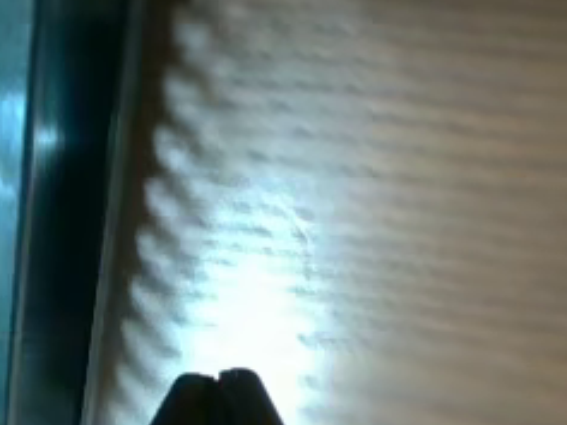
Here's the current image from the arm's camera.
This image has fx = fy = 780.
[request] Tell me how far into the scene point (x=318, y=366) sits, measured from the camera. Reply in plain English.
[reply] I'd say 18.0 centimeters.
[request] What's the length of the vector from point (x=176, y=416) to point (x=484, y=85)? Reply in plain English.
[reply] Approximately 9.1 centimeters.
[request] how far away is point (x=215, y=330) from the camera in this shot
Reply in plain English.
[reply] Close to 17.7 centimeters.
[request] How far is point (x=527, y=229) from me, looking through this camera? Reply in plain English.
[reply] About 16.0 centimeters from the camera.
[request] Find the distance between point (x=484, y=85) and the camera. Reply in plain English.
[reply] The depth is 14.6 centimeters.
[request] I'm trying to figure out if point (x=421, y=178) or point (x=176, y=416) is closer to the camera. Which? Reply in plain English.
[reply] Point (x=176, y=416), I think.
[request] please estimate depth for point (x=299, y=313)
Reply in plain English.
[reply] 17.3 centimeters from the camera.
